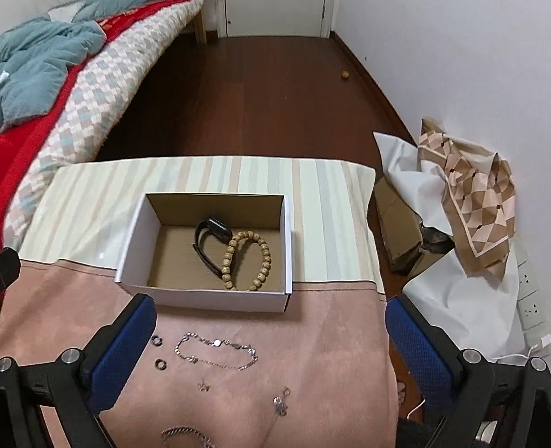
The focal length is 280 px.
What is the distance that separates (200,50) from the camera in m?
1.74

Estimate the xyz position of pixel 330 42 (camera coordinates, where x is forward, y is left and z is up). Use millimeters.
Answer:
(1909, -463, 1504)

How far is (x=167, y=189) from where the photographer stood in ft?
1.34

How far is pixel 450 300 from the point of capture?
0.61 metres

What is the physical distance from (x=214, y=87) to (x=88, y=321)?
1.42 m

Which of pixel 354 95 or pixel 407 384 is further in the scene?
pixel 354 95

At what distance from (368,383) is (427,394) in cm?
24.7

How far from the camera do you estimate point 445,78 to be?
0.77 m

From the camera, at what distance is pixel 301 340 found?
298 mm

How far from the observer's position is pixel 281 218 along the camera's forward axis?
13.56 inches

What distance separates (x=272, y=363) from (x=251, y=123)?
1122 millimetres

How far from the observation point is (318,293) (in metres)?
0.33

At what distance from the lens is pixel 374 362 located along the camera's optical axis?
0.28 metres

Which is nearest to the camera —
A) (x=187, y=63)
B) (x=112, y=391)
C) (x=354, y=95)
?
(x=112, y=391)

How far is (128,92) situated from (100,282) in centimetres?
58.5

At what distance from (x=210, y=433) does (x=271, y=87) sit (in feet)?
5.04

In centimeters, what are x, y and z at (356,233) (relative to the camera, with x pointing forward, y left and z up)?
(37.9, -11.4, -1.4)

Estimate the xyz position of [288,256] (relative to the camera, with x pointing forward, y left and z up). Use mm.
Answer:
(278, -13, -33)

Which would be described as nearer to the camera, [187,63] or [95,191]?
[95,191]

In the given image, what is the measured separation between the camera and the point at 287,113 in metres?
1.27

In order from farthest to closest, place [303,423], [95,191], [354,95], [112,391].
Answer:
[354,95], [95,191], [303,423], [112,391]

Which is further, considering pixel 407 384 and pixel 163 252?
pixel 407 384

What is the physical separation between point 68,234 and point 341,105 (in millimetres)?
1360
